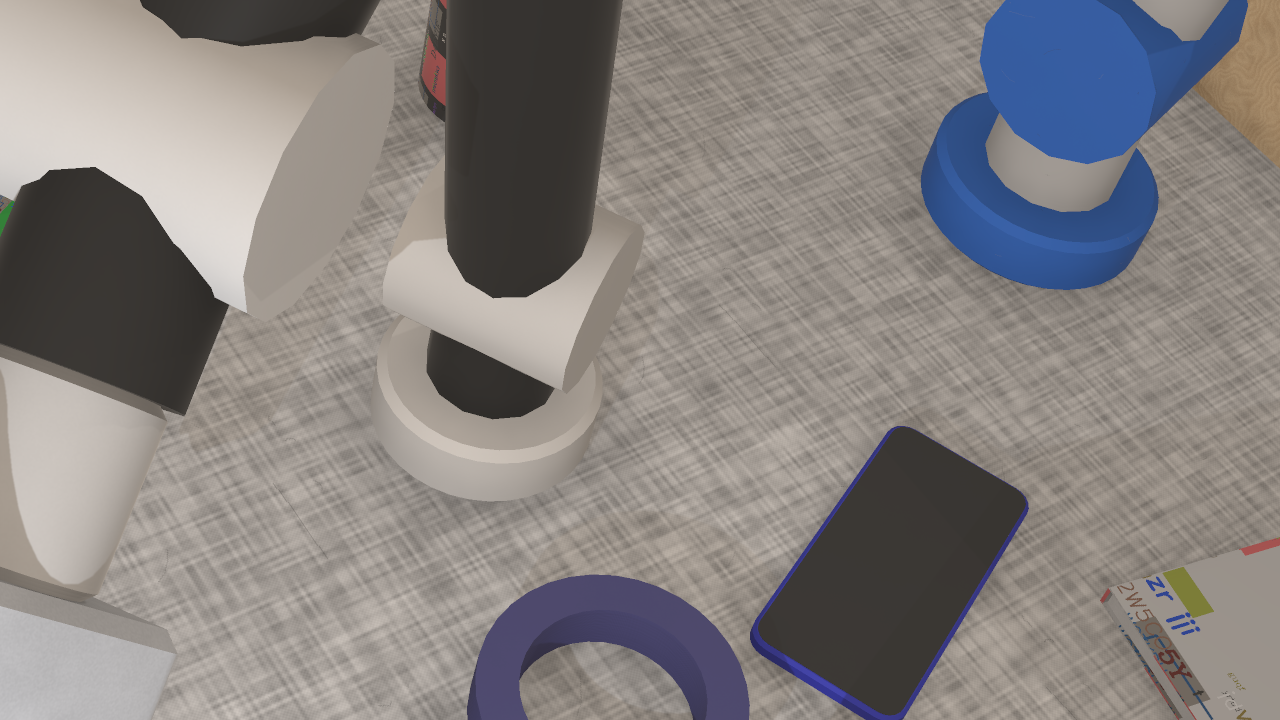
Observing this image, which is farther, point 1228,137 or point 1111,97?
point 1228,137

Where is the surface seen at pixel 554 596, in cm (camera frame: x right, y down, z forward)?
(-3.5, 9.6, 82.7)

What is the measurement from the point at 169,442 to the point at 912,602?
328 millimetres

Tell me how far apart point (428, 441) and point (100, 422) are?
374 mm

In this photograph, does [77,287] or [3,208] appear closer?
[77,287]

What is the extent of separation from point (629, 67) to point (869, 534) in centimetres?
31.8

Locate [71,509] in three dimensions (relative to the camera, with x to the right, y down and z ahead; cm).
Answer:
(-13.5, 3.6, 48.3)

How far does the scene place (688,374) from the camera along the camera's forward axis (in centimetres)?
95.3

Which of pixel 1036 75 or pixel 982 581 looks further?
pixel 1036 75

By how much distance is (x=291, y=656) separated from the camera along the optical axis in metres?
0.812

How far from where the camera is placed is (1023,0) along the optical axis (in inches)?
37.35

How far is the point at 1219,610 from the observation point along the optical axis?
2.987 ft

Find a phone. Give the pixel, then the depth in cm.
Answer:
(890, 575), 88.9 cm

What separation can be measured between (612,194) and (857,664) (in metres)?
0.290

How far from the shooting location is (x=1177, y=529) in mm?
952

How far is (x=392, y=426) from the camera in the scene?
869mm

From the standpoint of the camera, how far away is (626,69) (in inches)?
42.78

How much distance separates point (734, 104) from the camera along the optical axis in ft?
3.563
